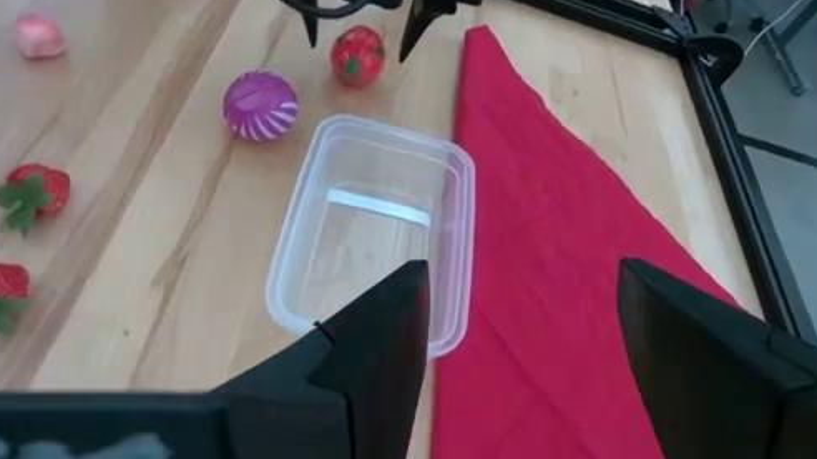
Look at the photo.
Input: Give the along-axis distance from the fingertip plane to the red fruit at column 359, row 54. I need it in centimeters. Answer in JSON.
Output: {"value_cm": 38.0}
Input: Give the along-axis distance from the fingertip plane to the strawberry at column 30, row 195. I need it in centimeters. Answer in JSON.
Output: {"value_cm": 19.5}
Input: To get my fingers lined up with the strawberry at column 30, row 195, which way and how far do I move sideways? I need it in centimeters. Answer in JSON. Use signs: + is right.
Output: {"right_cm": -27.0}
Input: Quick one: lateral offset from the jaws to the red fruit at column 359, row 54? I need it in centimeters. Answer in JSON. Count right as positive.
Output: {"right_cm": -10.8}
